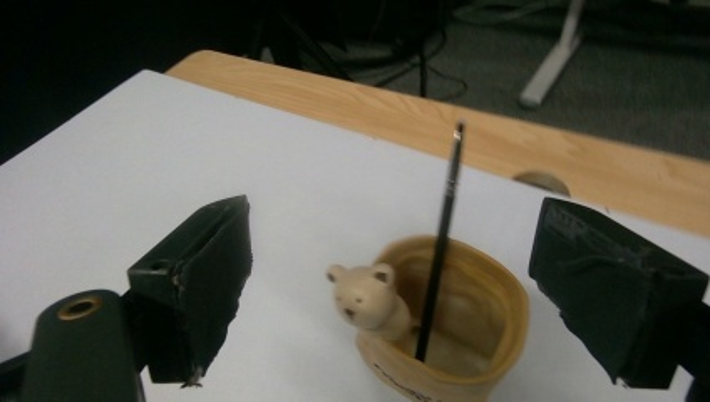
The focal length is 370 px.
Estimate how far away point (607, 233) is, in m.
0.073
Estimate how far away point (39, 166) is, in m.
0.420
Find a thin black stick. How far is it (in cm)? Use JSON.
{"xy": [442, 240], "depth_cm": 18.6}
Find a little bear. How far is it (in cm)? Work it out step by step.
Pixel: (370, 305)
Edges: (360, 266), (380, 335)
Apparent span = sqrt((380 - 360)^2 + (335 - 266)^2) = 72 px
Actual span: about 3.1 cm
Depth = focal length * actual span / apparent span = 370 * 3.1 / 72 = 15.9 cm
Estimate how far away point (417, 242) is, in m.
0.186
